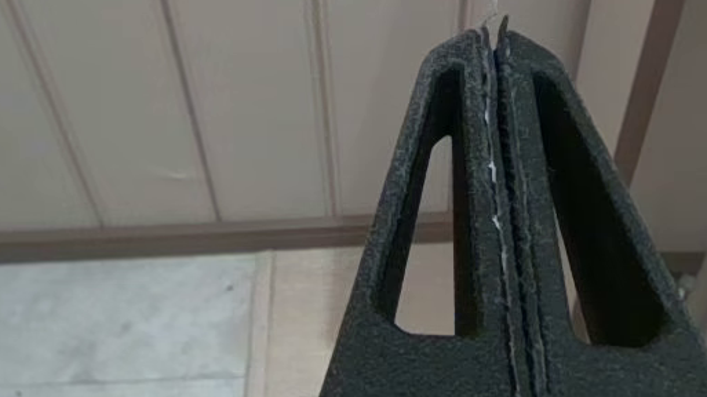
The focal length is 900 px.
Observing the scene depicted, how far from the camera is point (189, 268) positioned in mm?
980

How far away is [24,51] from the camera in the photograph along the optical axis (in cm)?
77.5

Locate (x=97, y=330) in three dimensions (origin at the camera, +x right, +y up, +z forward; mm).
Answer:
(-255, -130, 948)

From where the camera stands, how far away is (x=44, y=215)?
95.6 cm

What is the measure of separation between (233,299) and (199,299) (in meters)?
0.036

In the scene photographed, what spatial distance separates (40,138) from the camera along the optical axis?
0.861 meters

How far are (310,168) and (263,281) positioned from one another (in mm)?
139

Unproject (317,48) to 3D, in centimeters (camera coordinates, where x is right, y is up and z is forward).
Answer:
(-2.9, 12.9, 77.2)

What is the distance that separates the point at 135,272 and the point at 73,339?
0.090m

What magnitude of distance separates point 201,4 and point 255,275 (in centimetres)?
33.3

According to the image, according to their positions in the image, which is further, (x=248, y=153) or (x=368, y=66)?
(x=248, y=153)

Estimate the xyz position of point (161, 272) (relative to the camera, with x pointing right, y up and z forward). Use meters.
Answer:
(-0.198, -0.076, 0.978)

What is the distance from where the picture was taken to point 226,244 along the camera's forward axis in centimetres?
98.1

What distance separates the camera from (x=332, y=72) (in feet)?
2.602

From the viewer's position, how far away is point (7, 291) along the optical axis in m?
0.984

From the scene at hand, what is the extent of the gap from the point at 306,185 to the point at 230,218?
0.320ft

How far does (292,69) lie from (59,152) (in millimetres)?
251

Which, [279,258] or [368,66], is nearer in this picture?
[368,66]

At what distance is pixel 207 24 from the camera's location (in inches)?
29.48

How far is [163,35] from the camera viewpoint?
76.0 centimetres
